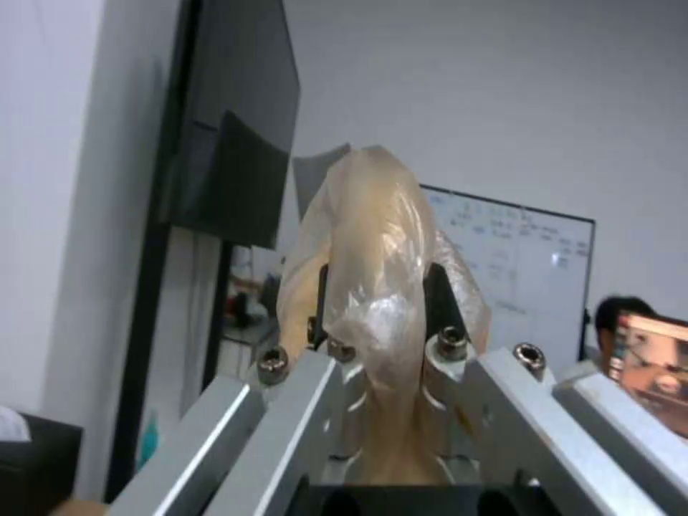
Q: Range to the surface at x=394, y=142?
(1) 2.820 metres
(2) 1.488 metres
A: (1)
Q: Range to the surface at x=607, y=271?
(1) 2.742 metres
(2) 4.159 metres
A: (1)
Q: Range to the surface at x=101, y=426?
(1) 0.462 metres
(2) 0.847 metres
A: (2)
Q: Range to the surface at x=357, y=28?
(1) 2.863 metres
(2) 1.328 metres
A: (1)
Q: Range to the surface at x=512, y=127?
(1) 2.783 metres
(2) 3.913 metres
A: (1)
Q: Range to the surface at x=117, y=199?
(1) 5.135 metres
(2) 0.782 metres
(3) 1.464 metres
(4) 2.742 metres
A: (2)
